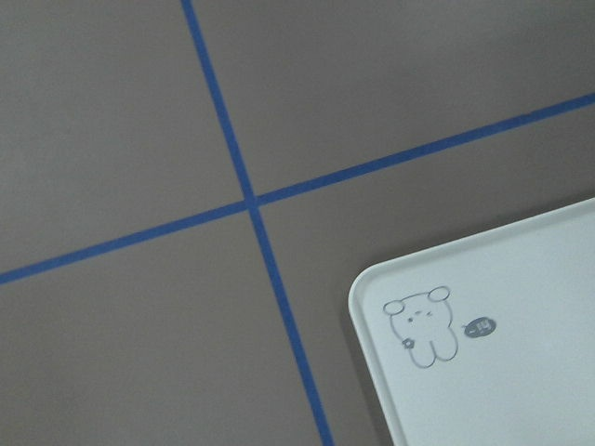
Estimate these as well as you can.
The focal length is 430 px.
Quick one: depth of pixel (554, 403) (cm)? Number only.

36.6

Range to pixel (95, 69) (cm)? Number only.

41.2

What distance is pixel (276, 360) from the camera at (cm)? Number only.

38.0

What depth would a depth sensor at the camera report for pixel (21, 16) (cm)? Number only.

42.0

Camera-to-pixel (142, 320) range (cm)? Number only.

38.8

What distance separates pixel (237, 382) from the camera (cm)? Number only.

38.0

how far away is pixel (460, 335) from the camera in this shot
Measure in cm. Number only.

37.5

